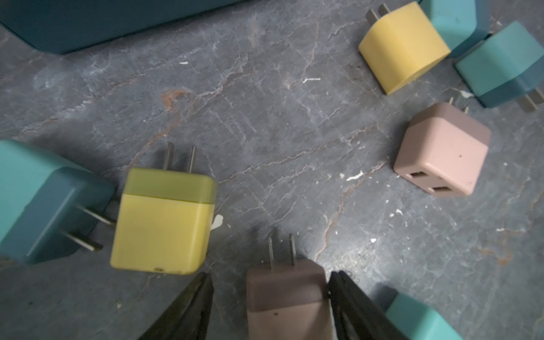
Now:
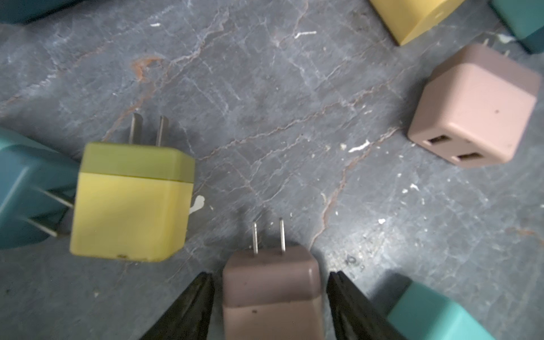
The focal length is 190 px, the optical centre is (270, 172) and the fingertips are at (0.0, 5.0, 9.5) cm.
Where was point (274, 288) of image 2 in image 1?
[289, 294]
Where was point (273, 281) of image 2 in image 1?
[288, 289]
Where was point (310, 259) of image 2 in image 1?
[317, 269]
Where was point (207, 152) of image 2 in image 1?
[226, 176]
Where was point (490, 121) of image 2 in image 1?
[455, 163]
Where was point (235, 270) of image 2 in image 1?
[256, 279]
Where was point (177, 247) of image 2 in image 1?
[202, 261]
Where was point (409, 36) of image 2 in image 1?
[395, 88]
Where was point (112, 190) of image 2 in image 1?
[150, 210]
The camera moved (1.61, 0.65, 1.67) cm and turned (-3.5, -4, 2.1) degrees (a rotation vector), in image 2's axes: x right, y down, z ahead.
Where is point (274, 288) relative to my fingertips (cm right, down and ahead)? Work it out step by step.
Same point in image 1: (289, 294)
Lens distortion: small
Corrected for the turn = (289, 294) rotated by (3.5, 4, -2.1) degrees = (306, 278)
Disparity in x = 306 − 274 = 32 px
Pixels from centre = 306 − 270 = 36 px
Depth = (focal length × move right − pixels from centre × move ahead) / disparity = (190 × 1.61 − 36 × 1.67) / 32 = (305.9 − 60.12) / 32 = 245.78 / 32 = 7.7 cm
Right of the camera ≈ 0.2 cm
Down from the camera ≈ 4.4 cm
From the fingertips = (right, down, depth) − fingertips = (0.2, 4.4, 7.7) − (0.0, 5.0, 9.5) = (0.2, -0.6, -1.8) cm
Between the fingers? maybe
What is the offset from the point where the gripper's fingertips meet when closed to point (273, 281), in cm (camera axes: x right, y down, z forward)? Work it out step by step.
Same point in image 1: (288, 289)
Lens distortion: small
Corrected for the turn = (288, 289) rotated by (3.5, 4, -2.1) degrees = (305, 274)
Disparity in x = 305 − 273 = 32 px
Pixels from centre = 305 − 270 = 35 px
Depth = (focal length × move right − pixels from centre × move ahead) / disparity = (190 × 1.61 − 35 × 1.67) / 32 = (305.9 − 58.45) / 32 = 247.45 / 32 = 7.7 cm
Right of the camera ≈ 0.1 cm
Down from the camera ≈ 4.2 cm
From the fingertips = (right, down, depth) − fingertips = (0.1, 4.2, 7.7) − (0.0, 5.0, 9.5) = (0.1, -0.8, -1.8) cm
Between the fingers? maybe
